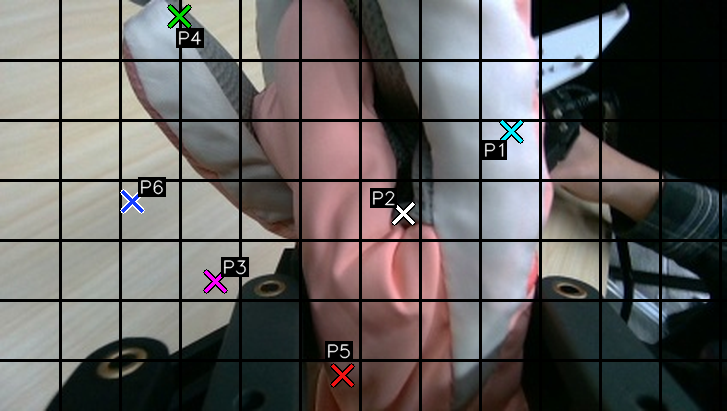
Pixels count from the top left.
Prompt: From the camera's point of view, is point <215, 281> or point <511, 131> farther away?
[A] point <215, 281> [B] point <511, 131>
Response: [A]

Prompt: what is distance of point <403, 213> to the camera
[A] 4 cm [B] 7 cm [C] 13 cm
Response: [B]

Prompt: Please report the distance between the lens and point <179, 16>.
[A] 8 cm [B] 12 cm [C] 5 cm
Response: [A]

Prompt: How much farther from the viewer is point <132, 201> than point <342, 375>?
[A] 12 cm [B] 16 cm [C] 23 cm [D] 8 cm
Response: [B]

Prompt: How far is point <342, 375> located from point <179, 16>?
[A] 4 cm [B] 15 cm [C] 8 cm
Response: [C]

